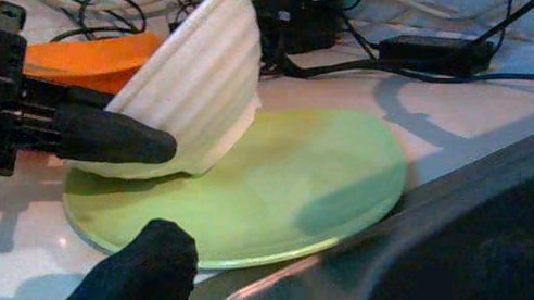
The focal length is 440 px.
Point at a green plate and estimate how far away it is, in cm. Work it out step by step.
Position in the image: (308, 178)
Edges: (91, 242), (399, 147)
Span in the image = √((399 - 91)² + (242 - 147)²) = 322 px
Real span ≈ 21.1 cm
Distance from the camera = focal length · real span / span in the image = 440 · 21.1 / 322 = 28.8 cm
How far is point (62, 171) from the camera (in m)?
0.33
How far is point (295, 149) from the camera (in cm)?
33.8
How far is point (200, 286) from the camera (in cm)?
21.2
